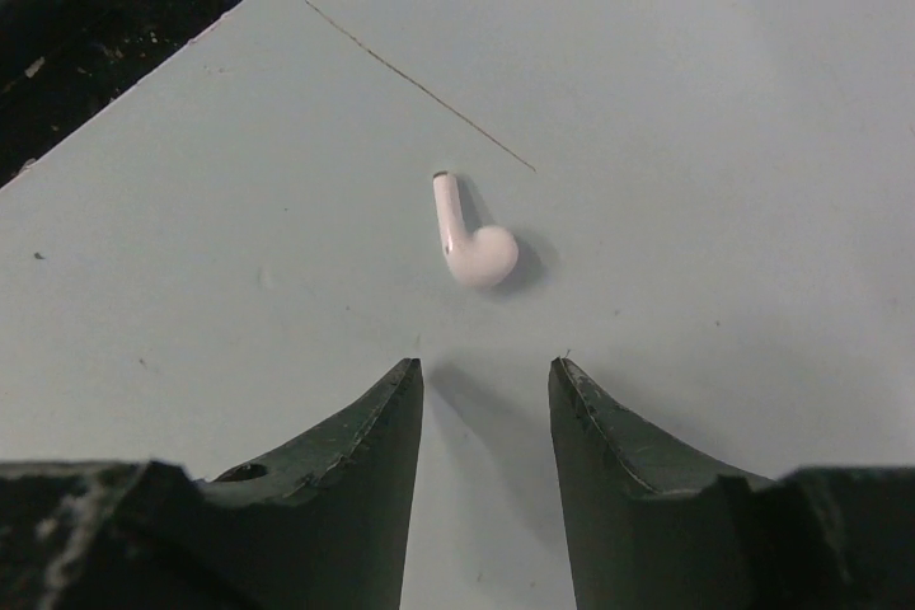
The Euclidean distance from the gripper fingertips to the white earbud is 0.032 meters.
